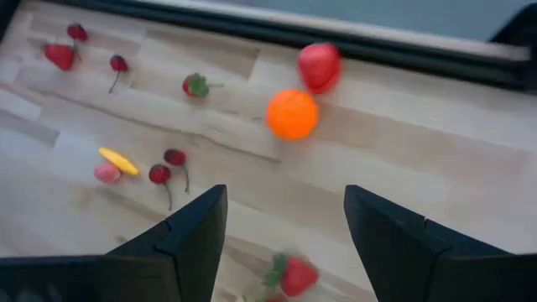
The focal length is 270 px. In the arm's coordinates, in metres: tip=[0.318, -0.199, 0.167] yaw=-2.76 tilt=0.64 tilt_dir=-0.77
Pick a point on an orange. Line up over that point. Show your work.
Orange: pixel (291, 110)
Where the gripper would land: (328, 204)
Error right in the image ~ -0.027 m
Error up in the image ~ 0.087 m
Image right, in the arm's axes = (cos(yaw), sin(yaw)) = (cos(-2.76), sin(-2.76)) = (-0.928, -0.372)
Image up, in the arm's axes = (-sin(yaw), cos(yaw)) = (0.372, -0.928)
Move = error right * image right + error up * image up = -0.027 * (-0.928, -0.372) + 0.087 * (0.372, -0.928) = (0.057, -0.071) m
Target = tip + move = (0.318, -0.199) + (0.057, -0.071) = (0.375, -0.270) m
Distance to move = sqrt(0.057**2 + (-0.071)**2) = 0.091 m
Lined up before the move (within 0.02 m)? 0.091 >= 0.02, so no
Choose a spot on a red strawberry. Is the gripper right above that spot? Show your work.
Red strawberry: pixel (59, 53)
Where the gripper would land: (328, 204)
Error right in the image ~ -0.355 m
Error up in the image ~ 0.207 m
Image right, in the arm's axes = (cos(yaw), sin(yaw)) = (cos(-2.76), sin(-2.76)) = (-0.928, -0.372)
Image up, in the arm's axes = (-sin(yaw), cos(yaw)) = (0.372, -0.928)
Move = error right * image right + error up * image up = -0.355 * (-0.928, -0.372) + 0.207 * (0.372, -0.928) = (0.406, -0.060) m
Target = tip + move = (0.318, -0.199) + (0.406, -0.060) = (0.724, -0.259) m
Distance to move = sqrt(0.406**2 + (-0.060)**2) = 0.410 m
Lined up (within 0.02 m)? 0.410 >= 0.02, so no
